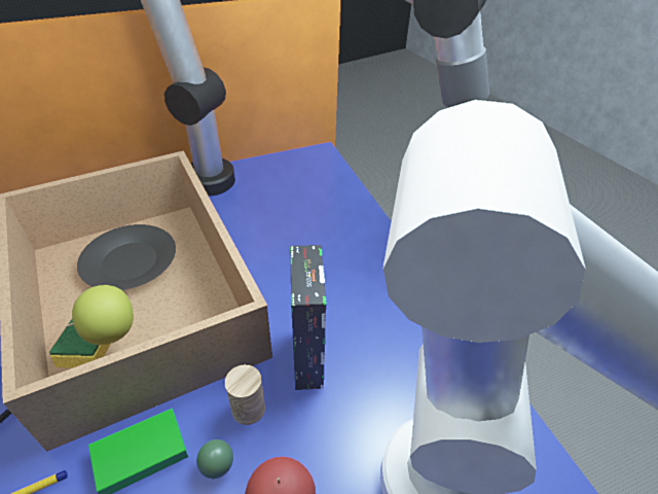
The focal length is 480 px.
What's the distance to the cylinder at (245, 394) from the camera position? 570 mm
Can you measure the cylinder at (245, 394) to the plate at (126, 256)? 389 mm
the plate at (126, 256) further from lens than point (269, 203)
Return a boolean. false
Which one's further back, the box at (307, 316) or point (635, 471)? point (635, 471)
